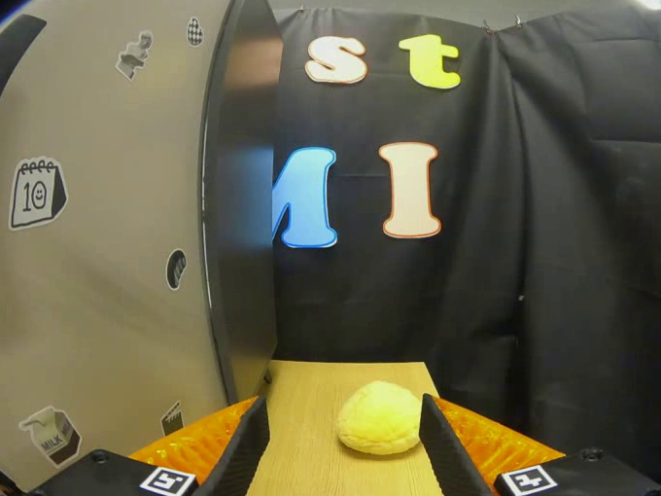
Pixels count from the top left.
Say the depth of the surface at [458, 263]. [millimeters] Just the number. 809
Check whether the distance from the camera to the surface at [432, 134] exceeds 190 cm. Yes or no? No
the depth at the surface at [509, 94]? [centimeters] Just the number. 70.9
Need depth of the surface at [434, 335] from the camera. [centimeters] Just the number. 83.0
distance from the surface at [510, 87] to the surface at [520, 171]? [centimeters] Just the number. 32.5
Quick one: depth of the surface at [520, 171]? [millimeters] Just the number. 708
